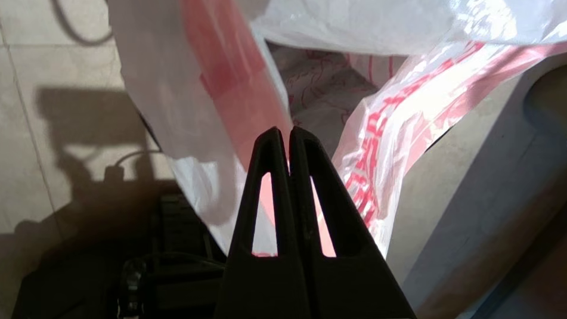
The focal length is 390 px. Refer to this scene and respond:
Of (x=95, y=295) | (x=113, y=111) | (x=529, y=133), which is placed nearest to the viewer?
(x=95, y=295)

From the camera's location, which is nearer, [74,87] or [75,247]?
[74,87]

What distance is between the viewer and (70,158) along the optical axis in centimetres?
51.5

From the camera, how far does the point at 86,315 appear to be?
404mm

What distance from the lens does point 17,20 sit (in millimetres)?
395

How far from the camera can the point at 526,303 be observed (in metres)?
1.136

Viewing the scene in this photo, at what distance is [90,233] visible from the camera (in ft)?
1.993

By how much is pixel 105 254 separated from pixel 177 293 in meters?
0.181

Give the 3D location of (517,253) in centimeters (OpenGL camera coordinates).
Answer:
(65.7, -26.5, -114.3)

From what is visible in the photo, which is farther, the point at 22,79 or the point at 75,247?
the point at 75,247

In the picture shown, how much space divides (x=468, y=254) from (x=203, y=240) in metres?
0.826

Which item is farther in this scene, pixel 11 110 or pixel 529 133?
pixel 529 133

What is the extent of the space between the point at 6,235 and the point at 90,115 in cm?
25.7

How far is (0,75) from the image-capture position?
42.3 cm

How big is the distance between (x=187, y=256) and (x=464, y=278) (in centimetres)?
95.8

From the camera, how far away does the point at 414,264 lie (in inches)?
40.22

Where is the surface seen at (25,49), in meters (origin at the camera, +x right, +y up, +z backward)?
(-0.296, 0.126, -0.415)

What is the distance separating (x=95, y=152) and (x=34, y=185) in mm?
102

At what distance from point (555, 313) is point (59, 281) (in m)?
1.177

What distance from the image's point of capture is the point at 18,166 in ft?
1.635

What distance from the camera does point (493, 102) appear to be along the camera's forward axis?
75.2 centimetres

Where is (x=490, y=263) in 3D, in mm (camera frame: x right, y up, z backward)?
(582, -296, -1139)

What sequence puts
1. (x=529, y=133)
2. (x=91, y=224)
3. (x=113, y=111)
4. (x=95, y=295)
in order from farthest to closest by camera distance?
1. (x=529, y=133)
2. (x=91, y=224)
3. (x=113, y=111)
4. (x=95, y=295)
